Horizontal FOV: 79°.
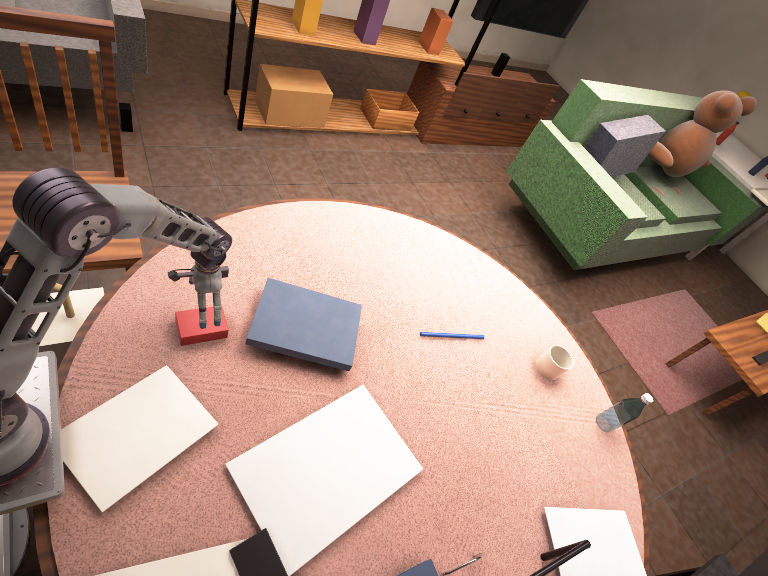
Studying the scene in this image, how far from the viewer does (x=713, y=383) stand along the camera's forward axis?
325.2 cm

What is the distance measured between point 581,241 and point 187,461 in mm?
2690

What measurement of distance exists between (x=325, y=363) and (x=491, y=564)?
2.323 ft

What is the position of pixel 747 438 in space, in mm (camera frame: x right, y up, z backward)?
(2389, -989, -3033)

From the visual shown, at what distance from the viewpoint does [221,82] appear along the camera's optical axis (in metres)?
3.481

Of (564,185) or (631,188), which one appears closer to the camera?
(564,185)

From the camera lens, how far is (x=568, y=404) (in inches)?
65.76

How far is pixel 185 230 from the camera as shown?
3.102ft

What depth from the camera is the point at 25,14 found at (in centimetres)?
136.1

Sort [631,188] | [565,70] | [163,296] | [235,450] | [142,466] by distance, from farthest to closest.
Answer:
[565,70]
[631,188]
[163,296]
[235,450]
[142,466]

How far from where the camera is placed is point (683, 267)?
4.137m

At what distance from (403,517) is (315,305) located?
0.666m

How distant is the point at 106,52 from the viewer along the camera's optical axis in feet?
5.001

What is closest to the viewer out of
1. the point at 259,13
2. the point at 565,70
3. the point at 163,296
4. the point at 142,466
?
the point at 142,466

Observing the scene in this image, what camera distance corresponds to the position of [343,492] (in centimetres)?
120.1

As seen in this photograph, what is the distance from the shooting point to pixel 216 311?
1210 mm

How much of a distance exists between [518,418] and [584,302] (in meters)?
2.064

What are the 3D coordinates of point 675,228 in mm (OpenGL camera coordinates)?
(2220, 453, -3515)

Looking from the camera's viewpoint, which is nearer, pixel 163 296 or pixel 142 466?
pixel 142 466

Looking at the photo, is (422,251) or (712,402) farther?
(712,402)

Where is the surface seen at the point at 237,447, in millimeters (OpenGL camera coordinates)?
(-380, -414, -1198)

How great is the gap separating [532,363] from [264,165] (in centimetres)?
219.6

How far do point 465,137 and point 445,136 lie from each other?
224 mm
